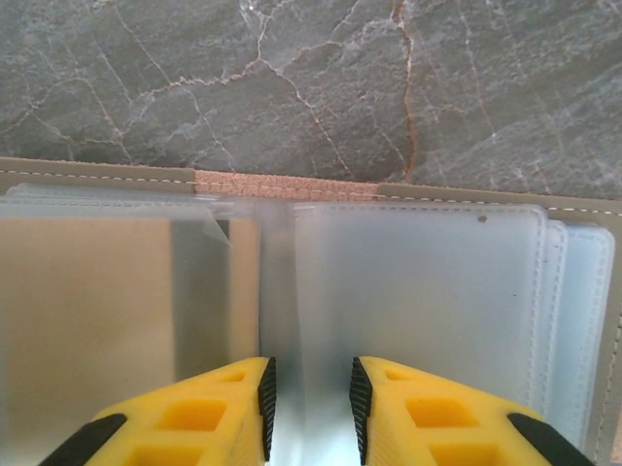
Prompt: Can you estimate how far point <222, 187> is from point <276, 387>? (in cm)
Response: ~5.0 centimeters

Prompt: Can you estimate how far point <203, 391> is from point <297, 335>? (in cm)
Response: ~2.5 centimeters

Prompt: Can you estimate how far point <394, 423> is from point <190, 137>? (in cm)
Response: ~7.5 centimeters

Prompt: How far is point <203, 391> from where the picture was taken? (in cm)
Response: ~7.2 centimeters

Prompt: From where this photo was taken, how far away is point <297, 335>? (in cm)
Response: ~8.9 centimeters

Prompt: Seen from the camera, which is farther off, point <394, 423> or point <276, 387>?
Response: point <276, 387>

